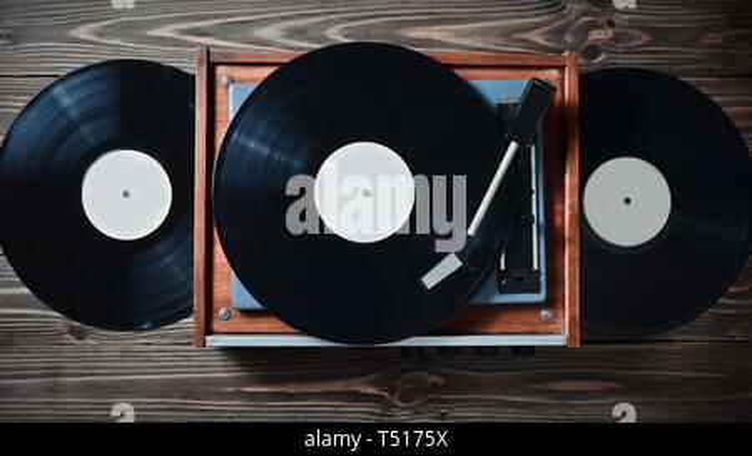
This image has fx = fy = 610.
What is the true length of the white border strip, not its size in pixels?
0.365 m

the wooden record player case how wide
0.400 m

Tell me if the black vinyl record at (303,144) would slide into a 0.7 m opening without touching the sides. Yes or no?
yes

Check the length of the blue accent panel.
0.334 m

